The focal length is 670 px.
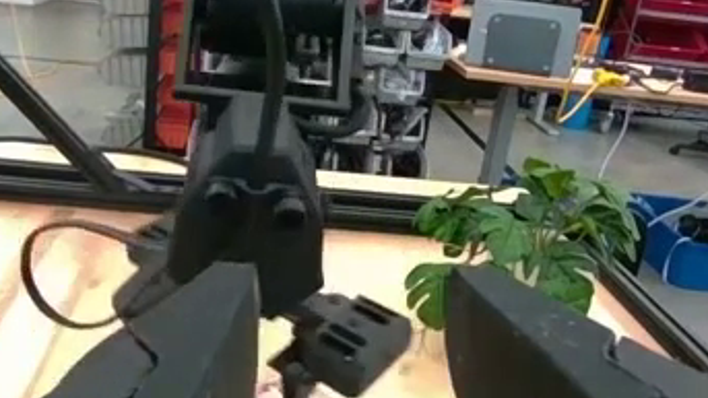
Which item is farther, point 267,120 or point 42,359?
point 42,359

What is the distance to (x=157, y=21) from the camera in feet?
8.57

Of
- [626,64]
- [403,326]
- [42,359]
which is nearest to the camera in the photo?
[403,326]

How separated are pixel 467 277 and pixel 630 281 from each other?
622 mm

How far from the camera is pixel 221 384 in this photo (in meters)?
0.07

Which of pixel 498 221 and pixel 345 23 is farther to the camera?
pixel 498 221

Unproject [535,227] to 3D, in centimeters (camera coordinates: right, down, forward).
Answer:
(14.2, 2.2, 54.9)

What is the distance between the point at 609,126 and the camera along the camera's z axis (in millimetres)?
4170

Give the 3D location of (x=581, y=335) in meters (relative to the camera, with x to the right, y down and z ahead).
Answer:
(0.025, 0.015, 0.079)

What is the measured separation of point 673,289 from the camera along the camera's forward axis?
8.762 feet

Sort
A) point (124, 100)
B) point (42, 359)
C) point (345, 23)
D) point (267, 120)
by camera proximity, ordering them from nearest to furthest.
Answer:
1. point (267, 120)
2. point (345, 23)
3. point (42, 359)
4. point (124, 100)

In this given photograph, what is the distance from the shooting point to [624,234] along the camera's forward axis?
55.8cm

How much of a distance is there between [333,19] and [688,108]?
7.852ft

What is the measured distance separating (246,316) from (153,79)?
2.74 metres

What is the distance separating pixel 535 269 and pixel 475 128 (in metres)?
3.36

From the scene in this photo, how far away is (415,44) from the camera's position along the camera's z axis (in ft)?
7.50

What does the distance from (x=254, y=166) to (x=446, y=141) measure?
3.50 meters

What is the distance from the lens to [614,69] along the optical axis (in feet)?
8.21

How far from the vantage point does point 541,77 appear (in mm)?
2281

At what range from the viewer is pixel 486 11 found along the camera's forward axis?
88.87 inches

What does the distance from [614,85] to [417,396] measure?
2.08 m

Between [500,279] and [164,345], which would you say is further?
[500,279]

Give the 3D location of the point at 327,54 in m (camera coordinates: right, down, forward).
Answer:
(-0.013, -0.065, 0.295)
